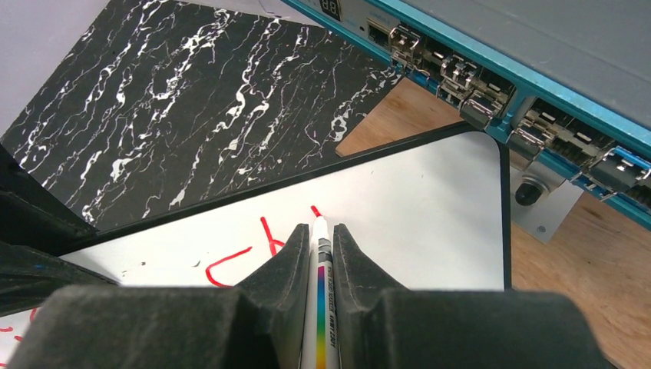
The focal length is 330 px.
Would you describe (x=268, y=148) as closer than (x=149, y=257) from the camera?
No

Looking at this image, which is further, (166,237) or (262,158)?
(262,158)

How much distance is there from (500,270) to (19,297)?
0.273 m

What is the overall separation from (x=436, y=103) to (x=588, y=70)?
14.04 inches

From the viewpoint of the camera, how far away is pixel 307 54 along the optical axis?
21.36 inches

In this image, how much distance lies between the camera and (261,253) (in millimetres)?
203

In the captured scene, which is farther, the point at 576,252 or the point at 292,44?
the point at 292,44

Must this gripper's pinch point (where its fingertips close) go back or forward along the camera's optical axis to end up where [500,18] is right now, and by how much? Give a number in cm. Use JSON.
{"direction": "back", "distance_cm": 2.0}

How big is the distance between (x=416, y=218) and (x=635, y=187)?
0.098 meters

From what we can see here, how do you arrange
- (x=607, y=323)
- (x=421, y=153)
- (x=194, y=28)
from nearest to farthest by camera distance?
1. (x=421, y=153)
2. (x=607, y=323)
3. (x=194, y=28)

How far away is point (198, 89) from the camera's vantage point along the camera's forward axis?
549 millimetres

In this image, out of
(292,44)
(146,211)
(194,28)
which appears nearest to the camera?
(146,211)

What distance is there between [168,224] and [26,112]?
0.601 metres

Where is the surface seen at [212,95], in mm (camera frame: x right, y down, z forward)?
(-185, -150, 539)

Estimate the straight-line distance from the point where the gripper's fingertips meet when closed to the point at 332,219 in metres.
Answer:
0.048

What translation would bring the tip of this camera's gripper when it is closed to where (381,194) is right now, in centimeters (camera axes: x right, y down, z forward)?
(4.0, -1.4, 4.5)

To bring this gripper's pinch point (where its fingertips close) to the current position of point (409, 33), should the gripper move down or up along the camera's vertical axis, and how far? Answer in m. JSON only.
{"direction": "up", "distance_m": 0.084}

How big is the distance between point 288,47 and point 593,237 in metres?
0.500

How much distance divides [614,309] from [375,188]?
0.332m

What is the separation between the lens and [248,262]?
204mm

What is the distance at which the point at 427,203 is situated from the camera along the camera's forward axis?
0.195 meters

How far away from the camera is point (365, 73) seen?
51.2cm

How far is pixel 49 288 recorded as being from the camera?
17.7cm

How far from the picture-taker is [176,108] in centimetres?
54.0

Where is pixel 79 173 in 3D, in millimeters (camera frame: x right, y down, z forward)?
(-389, -23, 519)

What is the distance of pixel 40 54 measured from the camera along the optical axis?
0.619 m

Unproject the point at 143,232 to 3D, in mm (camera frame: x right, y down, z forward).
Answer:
(-111, 27, 202)
